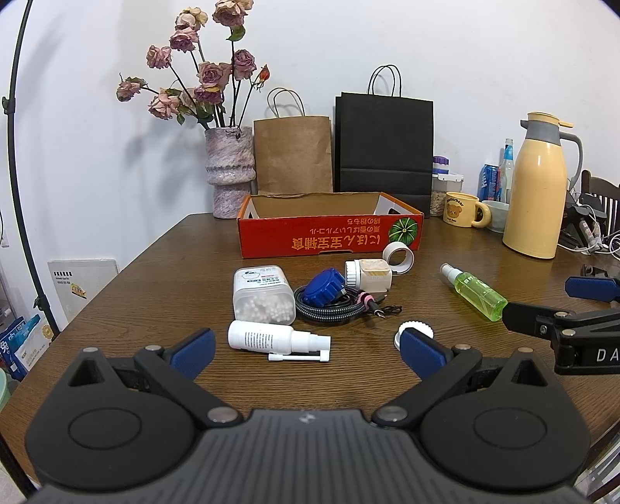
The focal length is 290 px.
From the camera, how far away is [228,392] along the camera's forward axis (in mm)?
222

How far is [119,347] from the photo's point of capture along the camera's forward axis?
0.26 m

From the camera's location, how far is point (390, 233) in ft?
1.64

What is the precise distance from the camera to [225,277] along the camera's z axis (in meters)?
0.43

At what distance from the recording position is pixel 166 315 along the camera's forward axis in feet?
1.08

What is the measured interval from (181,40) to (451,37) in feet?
2.60

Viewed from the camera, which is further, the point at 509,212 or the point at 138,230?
the point at 138,230

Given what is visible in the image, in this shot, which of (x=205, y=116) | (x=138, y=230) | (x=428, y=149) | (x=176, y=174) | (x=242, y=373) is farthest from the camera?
(x=138, y=230)

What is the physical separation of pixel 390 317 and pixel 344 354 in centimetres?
8.7

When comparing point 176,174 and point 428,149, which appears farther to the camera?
point 176,174

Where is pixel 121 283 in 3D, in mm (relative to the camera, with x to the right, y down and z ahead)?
(-308, 41, 403)

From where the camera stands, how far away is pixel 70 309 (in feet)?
3.14

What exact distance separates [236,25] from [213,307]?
0.54 meters

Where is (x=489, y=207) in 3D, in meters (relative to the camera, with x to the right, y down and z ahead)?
(0.464, -0.131, 0.631)

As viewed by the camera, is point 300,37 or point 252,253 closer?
point 252,253

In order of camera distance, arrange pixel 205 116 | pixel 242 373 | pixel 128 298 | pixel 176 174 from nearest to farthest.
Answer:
1. pixel 242 373
2. pixel 128 298
3. pixel 205 116
4. pixel 176 174

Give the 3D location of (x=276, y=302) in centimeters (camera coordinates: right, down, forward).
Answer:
(-3.4, 4.6, 30.3)

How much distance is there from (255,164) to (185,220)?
0.25 metres

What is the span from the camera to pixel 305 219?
1.539 feet

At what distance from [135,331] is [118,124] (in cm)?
78.8

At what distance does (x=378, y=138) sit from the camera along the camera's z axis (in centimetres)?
67.7

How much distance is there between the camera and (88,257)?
884 mm

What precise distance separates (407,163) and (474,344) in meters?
0.56
